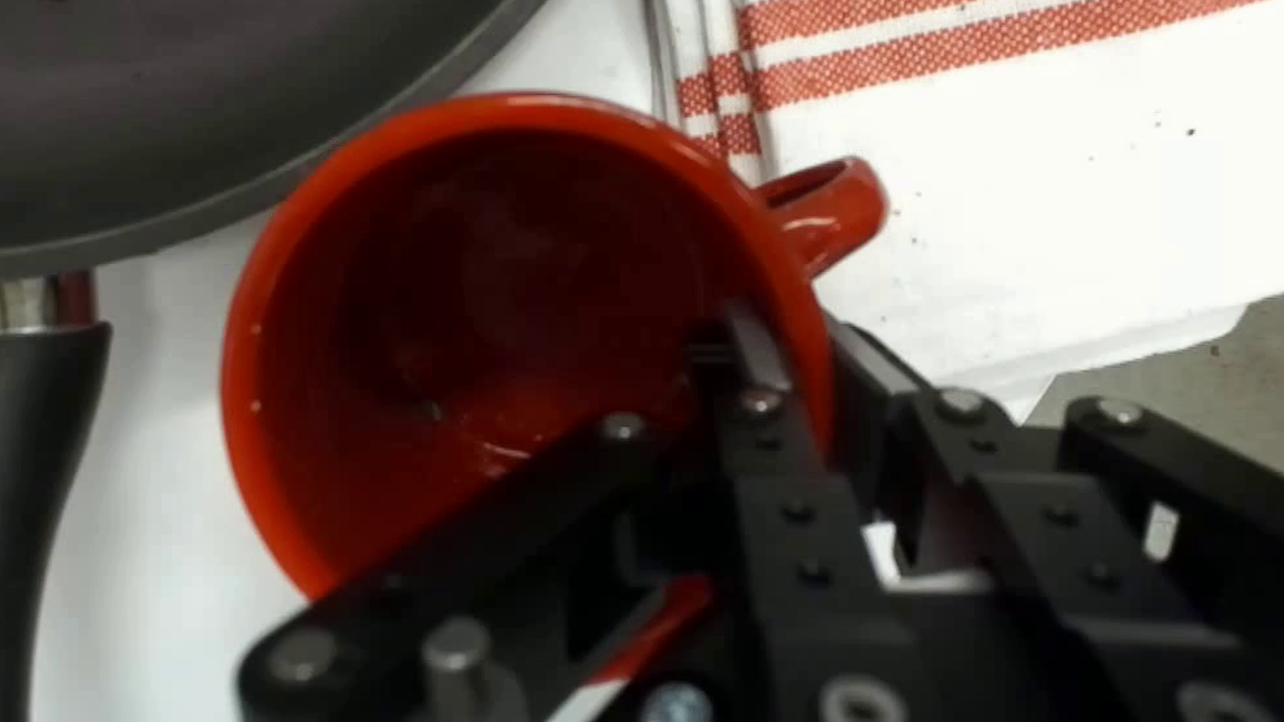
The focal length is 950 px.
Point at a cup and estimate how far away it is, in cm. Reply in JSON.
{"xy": [498, 258], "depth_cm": 20.5}
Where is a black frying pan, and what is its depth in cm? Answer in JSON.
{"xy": [110, 1], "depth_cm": 22.4}
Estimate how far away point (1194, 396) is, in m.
1.057
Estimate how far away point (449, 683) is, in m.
0.085
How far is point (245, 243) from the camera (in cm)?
23.0
